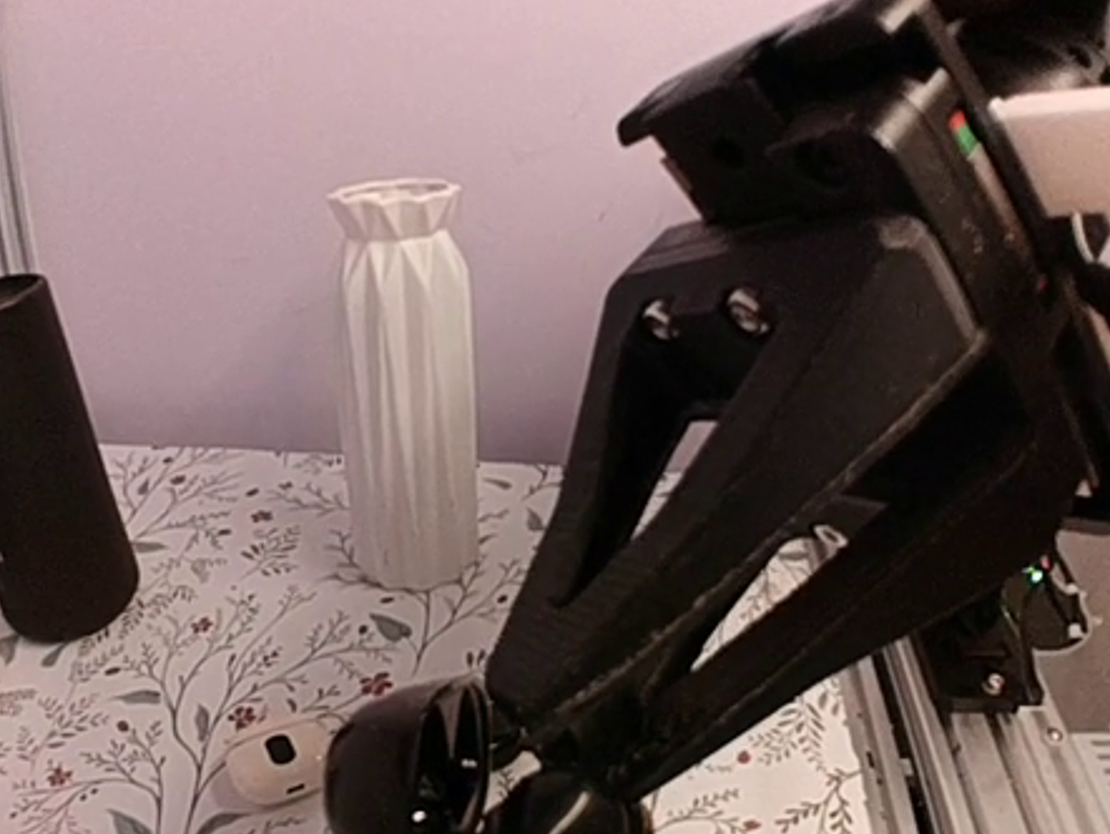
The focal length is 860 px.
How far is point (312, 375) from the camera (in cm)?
71.8
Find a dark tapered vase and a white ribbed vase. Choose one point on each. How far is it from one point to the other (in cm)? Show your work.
Dark tapered vase: pixel (51, 533), depth: about 44.0 cm
White ribbed vase: pixel (410, 440), depth: about 47.8 cm
Offset across the image: about 21.7 cm
Depth offset = 47.8 - 44.0 = 3.8 cm
Total distance = sqrt(offset across the image^2 + depth offset^2) = sqrt(21.7^2 + 3.8^2) = 22.0 cm
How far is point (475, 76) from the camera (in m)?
0.580
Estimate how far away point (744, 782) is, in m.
0.396
